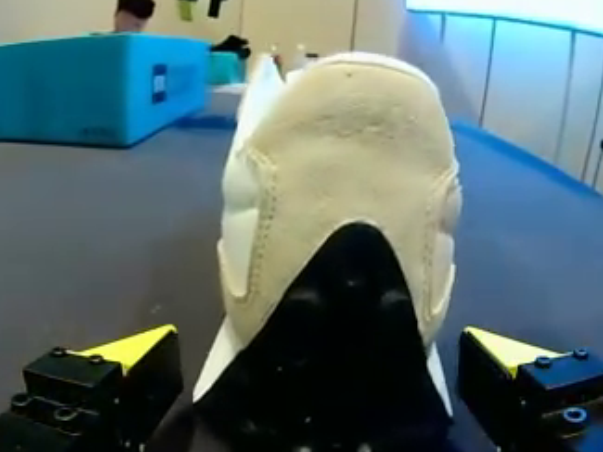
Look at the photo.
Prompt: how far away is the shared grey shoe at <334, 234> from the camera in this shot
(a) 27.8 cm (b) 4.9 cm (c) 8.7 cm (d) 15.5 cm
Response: (c)

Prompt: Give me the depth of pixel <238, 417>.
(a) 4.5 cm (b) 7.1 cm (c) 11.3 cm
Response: (c)

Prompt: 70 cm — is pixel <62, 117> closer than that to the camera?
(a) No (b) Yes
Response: (b)

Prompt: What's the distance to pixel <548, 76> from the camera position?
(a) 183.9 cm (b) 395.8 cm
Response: (a)

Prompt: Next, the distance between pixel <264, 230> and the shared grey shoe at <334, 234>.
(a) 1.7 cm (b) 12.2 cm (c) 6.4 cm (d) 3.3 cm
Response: (a)

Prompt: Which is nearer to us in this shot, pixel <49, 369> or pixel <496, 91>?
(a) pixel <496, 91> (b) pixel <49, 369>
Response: (b)

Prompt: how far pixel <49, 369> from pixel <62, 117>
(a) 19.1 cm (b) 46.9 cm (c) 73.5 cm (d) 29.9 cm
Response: (b)

